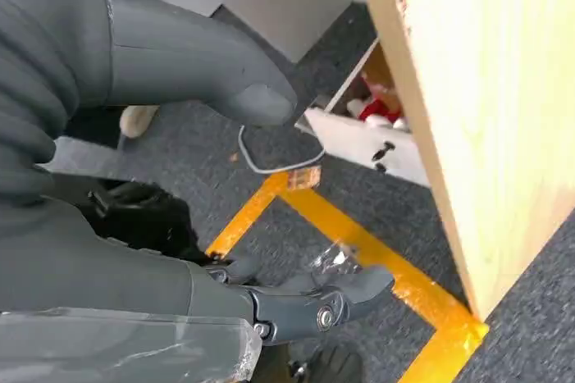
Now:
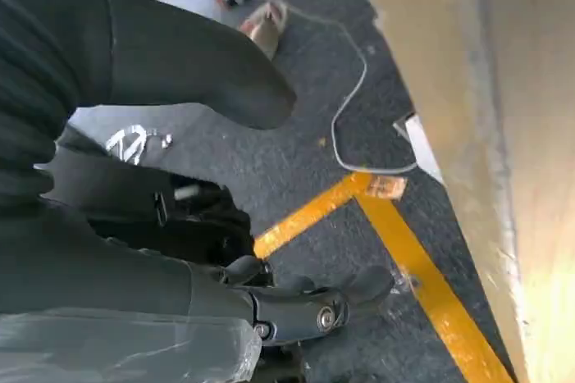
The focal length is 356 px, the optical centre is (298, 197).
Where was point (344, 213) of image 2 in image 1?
[271, 212]
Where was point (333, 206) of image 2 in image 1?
[260, 209]
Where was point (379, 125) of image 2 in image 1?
[282, 129]
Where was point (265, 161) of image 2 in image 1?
[182, 191]
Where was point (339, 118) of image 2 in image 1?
[244, 132]
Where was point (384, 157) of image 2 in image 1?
[294, 154]
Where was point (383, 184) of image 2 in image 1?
[300, 177]
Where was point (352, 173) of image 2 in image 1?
[269, 176]
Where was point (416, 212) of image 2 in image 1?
[335, 190]
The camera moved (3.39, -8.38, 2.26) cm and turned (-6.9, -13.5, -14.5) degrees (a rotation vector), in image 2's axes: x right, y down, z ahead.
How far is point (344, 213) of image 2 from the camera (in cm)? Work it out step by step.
In image 1: (271, 212)
Lens distortion: small
Corrected for the turn = (271, 212) rotated by (6.9, 13.5, 14.5) degrees = (357, 173)
Parallax in y = 173 − 213 = -40 px
Pixels from centre = 173 − 197 = -24 px
Depth = (focal length × move down − pixels from centre × move ahead) ÷ parallax = (356 × (-8.38) − (-24) × 2.26) ÷ (-40) = (-2983.28 − (-54.24)) ÷ (-40) = -2929.04 ÷ (-40) = 73.2 cm
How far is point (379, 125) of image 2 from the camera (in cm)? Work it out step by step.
In image 1: (282, 129)
Lens distortion: small
Corrected for the turn = (282, 129) rotated by (6.9, 13.5, 14.5) degrees = (391, 90)
Parallax in y = 90 − 125 = -35 px
Pixels from centre = 90 − 197 = -107 px
Depth = (focal length × move down − pixels from centre × move ahead) ÷ parallax = (356 × (-8.38) − (-107) × 2.26) ÷ (-35) = (-2983.28 − (-241.82)) ÷ (-35) = -2741.46 ÷ (-35) = 78.3 cm
